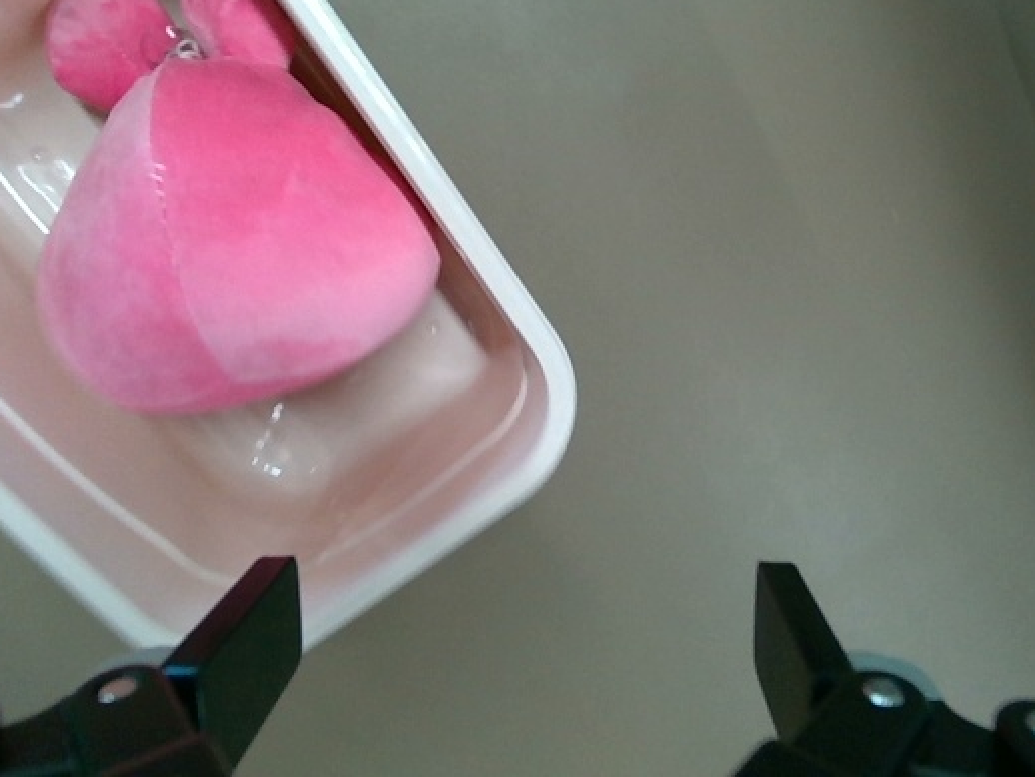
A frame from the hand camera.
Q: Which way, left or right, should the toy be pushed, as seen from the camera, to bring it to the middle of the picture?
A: right
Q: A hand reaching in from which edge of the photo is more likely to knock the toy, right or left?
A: left
